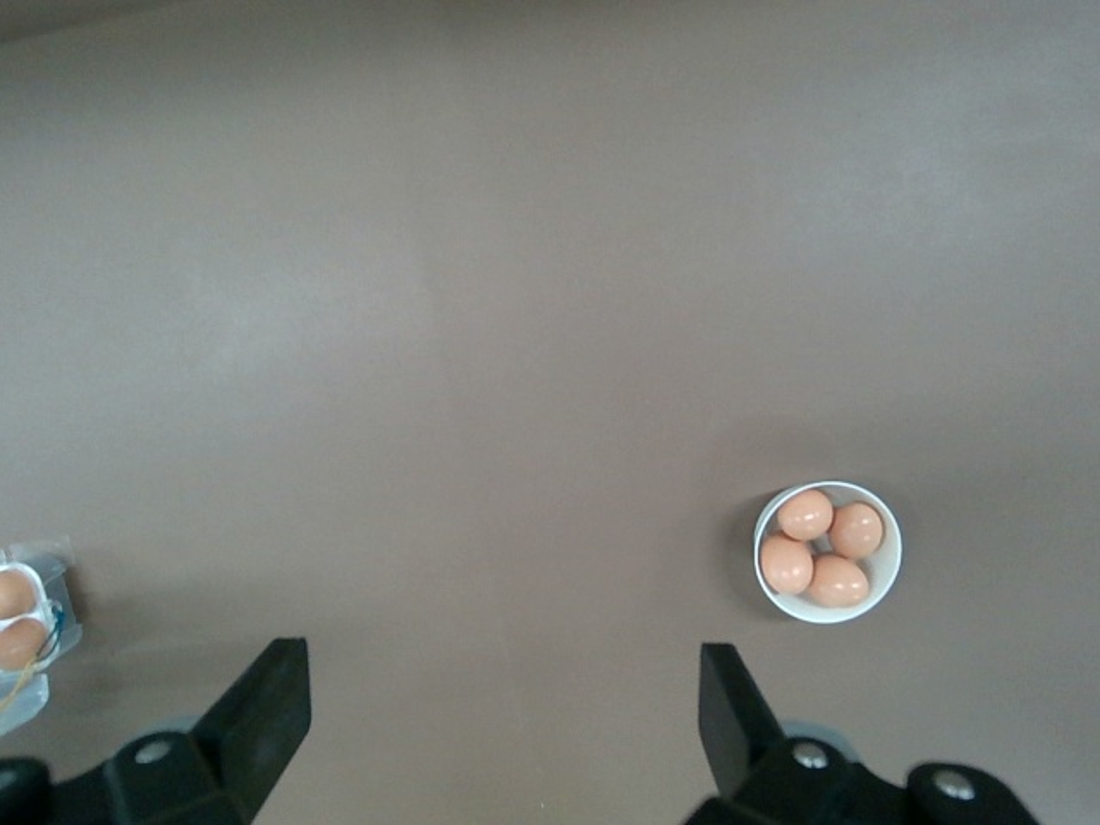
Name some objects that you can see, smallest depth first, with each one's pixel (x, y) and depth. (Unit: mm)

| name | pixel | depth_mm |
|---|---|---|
| brown egg | [837, 581] | 524 |
| brown egg | [808, 514] | 526 |
| brown egg | [786, 564] | 528 |
| brown egg | [856, 531] | 530 |
| white bowl | [884, 566] | 539 |
| brown egg | [18, 592] | 569 |
| clear plastic egg carton | [24, 691] | 577 |

